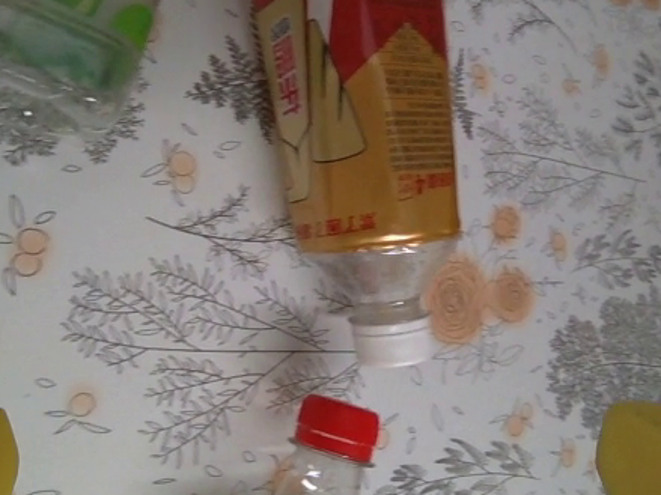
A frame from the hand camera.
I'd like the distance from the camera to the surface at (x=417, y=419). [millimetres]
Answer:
283 millimetres.
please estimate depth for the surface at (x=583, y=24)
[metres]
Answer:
0.376 metres.
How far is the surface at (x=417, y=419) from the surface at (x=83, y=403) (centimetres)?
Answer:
15.3 centimetres.
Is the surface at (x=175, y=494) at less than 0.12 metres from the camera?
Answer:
No.
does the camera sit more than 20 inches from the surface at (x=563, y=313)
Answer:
No.
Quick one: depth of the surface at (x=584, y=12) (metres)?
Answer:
0.378 metres.
